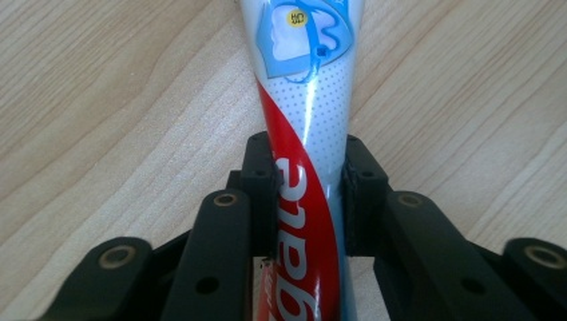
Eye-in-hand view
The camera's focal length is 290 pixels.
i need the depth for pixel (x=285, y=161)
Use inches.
It's roughly 3.4 in from the lens.
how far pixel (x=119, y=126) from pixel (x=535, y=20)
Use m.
They're about 0.180 m apart.
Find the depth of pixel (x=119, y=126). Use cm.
I'd say 11.9 cm.
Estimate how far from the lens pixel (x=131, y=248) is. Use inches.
It's roughly 2.4 in from the lens.
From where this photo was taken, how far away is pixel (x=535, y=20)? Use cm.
Its depth is about 12.3 cm.
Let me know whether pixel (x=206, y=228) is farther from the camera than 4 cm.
Yes.
